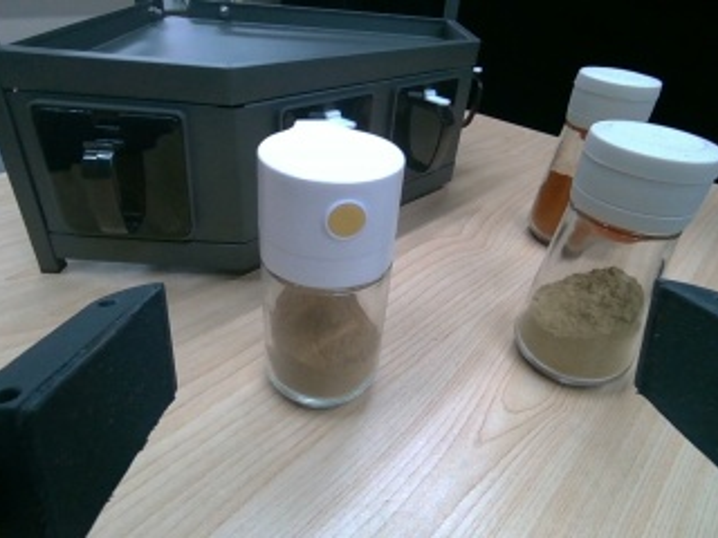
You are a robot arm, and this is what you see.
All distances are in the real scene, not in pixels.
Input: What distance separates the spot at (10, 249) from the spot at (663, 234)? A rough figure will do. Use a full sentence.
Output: The spot at (10, 249) and the spot at (663, 234) are 0.44 m apart.
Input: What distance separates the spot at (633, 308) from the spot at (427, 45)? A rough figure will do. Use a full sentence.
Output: The spot at (633, 308) and the spot at (427, 45) are 0.26 m apart.
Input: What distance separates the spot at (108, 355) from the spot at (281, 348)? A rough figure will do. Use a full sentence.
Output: The spot at (108, 355) and the spot at (281, 348) are 0.18 m apart.
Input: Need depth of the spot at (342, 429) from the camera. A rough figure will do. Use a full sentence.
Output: The estimated depth of the spot at (342, 429) from the camera is 0.25 m.
